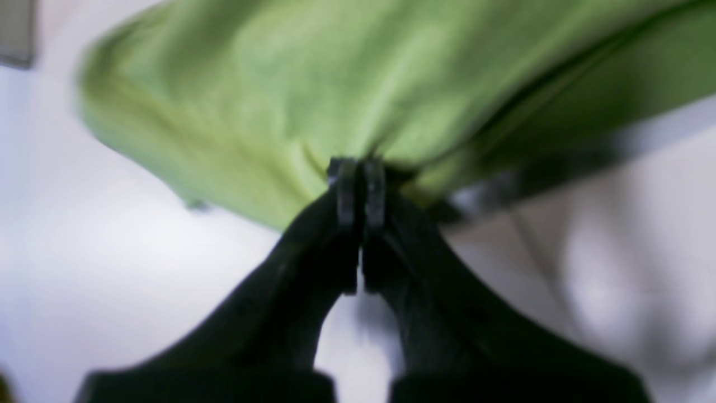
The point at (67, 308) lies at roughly 22 centimetres from the camera.
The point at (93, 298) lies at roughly 21 centimetres from the camera.
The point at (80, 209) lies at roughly 23 centimetres from the camera.
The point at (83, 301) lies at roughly 22 centimetres from the camera.
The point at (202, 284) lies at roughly 18 centimetres from the camera.
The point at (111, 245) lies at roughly 21 centimetres from the camera.
